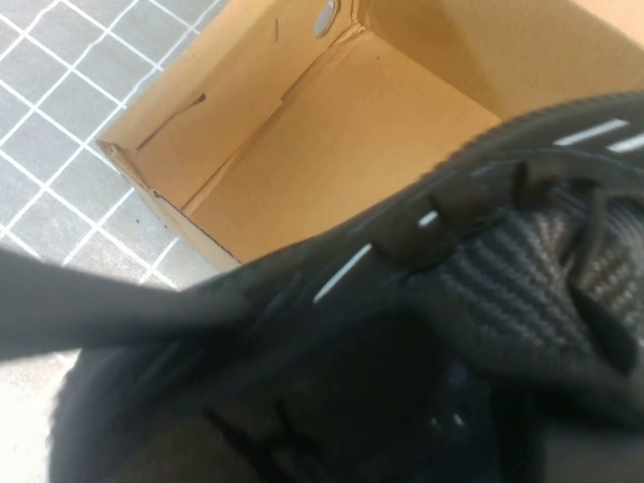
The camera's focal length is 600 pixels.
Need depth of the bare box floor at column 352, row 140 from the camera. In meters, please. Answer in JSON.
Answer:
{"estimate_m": 0.416}
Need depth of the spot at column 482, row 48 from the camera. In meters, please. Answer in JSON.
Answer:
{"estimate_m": 0.373}
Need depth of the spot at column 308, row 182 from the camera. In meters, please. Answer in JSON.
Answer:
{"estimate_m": 0.409}
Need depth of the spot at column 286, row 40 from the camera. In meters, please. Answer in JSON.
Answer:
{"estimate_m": 0.367}
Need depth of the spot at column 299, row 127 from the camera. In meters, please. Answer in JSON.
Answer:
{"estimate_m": 0.420}
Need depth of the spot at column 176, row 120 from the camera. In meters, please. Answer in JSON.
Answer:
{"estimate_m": 0.319}
